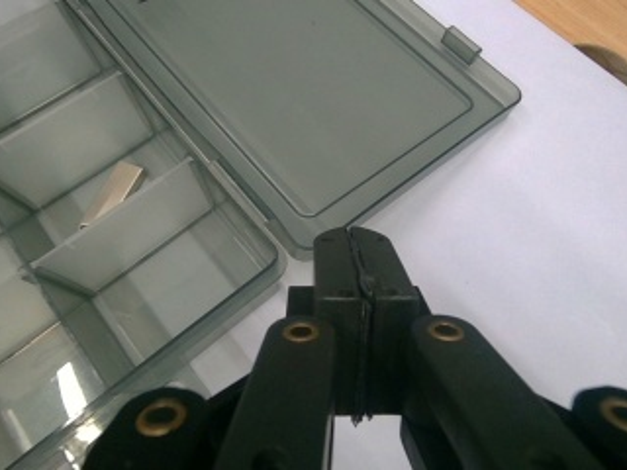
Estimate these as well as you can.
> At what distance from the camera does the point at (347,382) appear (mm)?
Roughly 79 mm.
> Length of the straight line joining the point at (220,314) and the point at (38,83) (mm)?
Roughly 148 mm.
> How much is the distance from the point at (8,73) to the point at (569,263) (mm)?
Roughly 253 mm.
